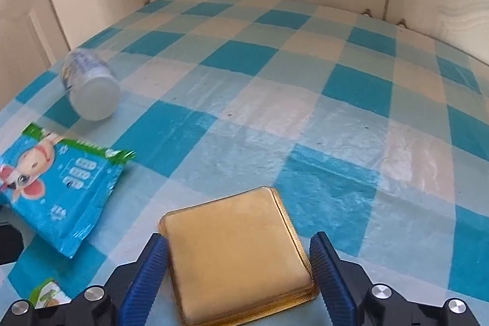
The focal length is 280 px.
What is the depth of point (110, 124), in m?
0.19
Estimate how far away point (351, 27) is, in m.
0.28
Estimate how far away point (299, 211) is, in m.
0.14
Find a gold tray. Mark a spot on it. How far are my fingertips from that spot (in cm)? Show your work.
Where the fingertips would meet: pixel (244, 244), depth ≈ 12.9 cm
Gold tray: pixel (240, 256), depth ≈ 11.5 cm
Forward = object depth − fingertip depth = 11.5 − 12.9 = -1.4 cm
Right of the fingertips ≈ -0.2 cm
Down from the fingertips ≈ 0.2 cm
Total distance = √(forward² + right² + down²) = √((-1.4)² + (-0.2)² + 0.2²) = 1.4 cm
